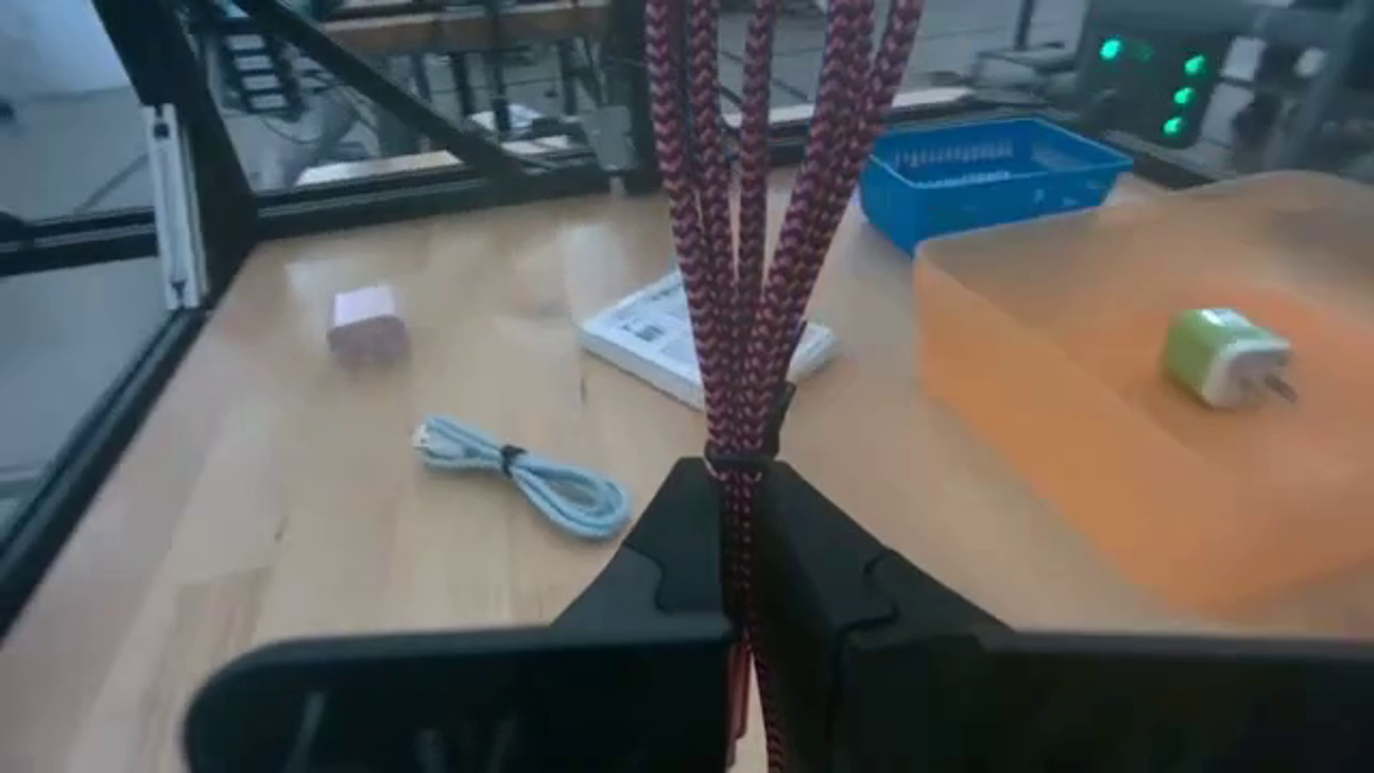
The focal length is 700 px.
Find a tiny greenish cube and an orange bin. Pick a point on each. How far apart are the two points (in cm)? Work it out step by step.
Tiny greenish cube: at (1229, 355), depth: about 30.8 cm
Orange bin: at (1218, 497), depth: about 20.5 cm
Difference in the image plane: about 9.5 cm
Depth difference = 30.8 - 20.5 = 10.3 cm
Total distance = sqrt(difference in the image plane^2 + depth difference^2) = sqrt(9.5^2 + 10.3^2) = 14.0 cm
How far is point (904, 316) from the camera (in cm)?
40.7
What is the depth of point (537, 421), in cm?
34.6
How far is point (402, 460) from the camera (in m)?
0.33
